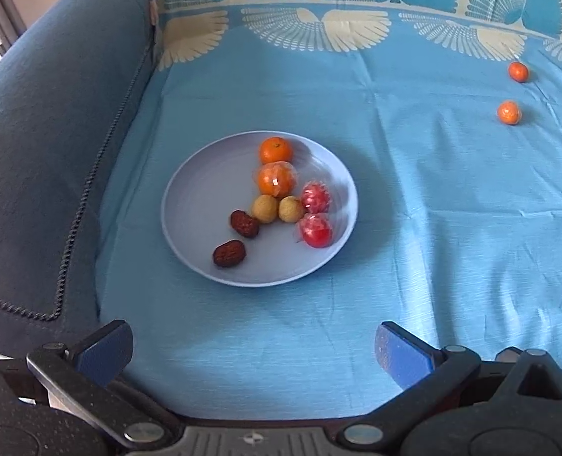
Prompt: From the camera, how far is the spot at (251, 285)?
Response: 12.5 inches

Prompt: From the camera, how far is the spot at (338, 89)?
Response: 20.2 inches

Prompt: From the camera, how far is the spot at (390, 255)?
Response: 14.3 inches

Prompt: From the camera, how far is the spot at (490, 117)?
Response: 18.5 inches

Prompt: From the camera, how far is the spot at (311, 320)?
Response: 13.0 inches

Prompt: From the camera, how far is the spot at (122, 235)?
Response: 14.8 inches

